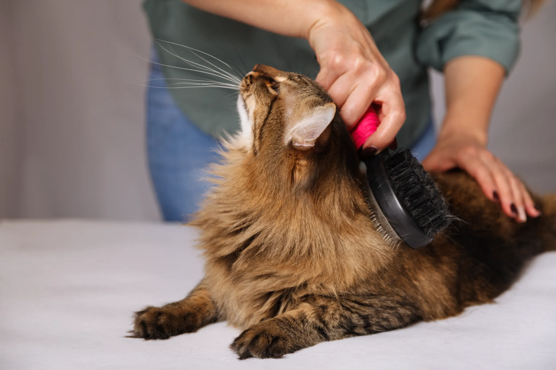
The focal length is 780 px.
### If you stretched a string from the pet grooming brush seen at (401, 191) straight to the point at (384, 288), how long would it be? Roughly is fine.
10 centimetres

### Determine the distance from the point at (266, 263) to the point at (256, 224). Roughly is fine.
4 centimetres

### Under 150 centimetres from the camera, the pet grooming brush? Yes or no?
yes

### How far into the scene is the point at (256, 224), counting from the camera? Roughly is fine.
72 centimetres

### Can you tell how far the point at (252, 309) is from the camera? Roughly is fine.
72 centimetres

